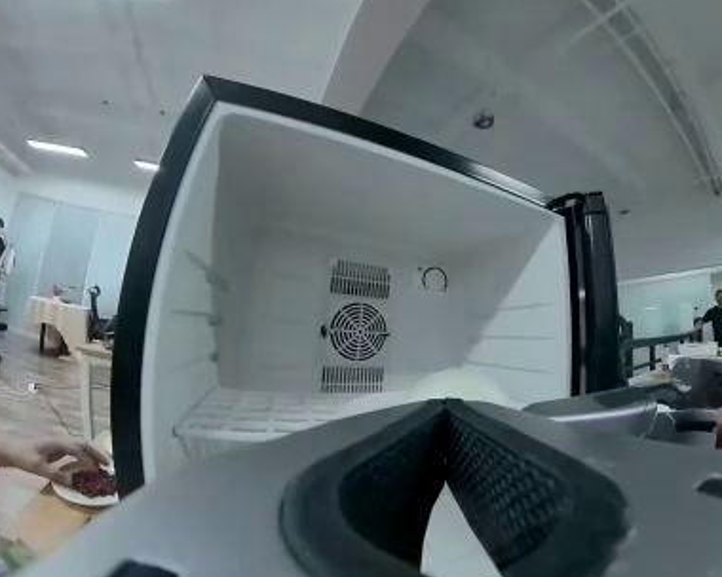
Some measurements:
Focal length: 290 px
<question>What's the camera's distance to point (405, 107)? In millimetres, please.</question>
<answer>about 2624 mm</answer>
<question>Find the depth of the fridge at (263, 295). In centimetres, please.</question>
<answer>about 37.2 cm</answer>
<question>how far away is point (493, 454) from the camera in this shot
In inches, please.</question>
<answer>about 2.9 in</answer>
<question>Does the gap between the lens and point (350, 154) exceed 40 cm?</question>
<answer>no</answer>
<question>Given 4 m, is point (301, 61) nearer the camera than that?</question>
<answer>yes</answer>
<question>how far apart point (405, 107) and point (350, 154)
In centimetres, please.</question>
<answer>about 301.6 cm</answer>
